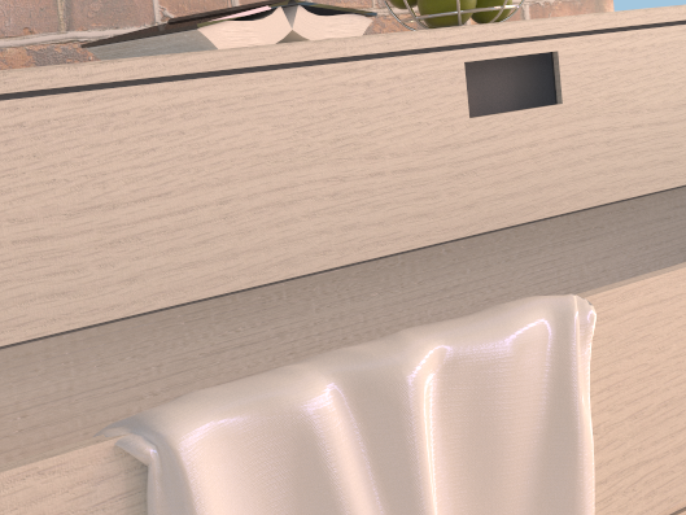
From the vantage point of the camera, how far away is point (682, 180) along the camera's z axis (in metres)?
1.06

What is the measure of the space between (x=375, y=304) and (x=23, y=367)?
13.0 inches

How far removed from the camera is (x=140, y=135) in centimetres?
71

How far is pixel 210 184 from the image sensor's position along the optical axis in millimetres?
744

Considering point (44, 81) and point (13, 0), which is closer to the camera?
point (44, 81)

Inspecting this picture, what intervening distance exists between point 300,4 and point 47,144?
0.31 metres

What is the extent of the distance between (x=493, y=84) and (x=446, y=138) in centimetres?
10

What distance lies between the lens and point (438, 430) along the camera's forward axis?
1.92ft

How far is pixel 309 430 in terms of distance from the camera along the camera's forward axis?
1.71 ft

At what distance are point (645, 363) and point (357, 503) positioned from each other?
0.77 feet

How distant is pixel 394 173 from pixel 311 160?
0.25 feet

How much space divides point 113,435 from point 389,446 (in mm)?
138

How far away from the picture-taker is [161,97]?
0.72m

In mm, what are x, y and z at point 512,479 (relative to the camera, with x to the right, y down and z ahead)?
(88, 115, 616)

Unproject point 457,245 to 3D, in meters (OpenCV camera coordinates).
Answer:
(0.11, -0.01, 1.08)

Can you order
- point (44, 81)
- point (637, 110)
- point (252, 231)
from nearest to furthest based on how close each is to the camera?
point (44, 81)
point (252, 231)
point (637, 110)

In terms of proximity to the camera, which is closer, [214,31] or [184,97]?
[184,97]

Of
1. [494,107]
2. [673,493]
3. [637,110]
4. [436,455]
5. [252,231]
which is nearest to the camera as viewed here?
[436,455]

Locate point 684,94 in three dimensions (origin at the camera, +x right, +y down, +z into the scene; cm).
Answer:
(30, -15, 105)

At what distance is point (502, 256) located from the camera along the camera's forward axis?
1.12 metres

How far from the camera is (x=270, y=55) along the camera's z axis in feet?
2.52

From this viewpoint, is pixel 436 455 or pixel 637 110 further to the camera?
pixel 637 110

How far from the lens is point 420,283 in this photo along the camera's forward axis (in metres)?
1.06
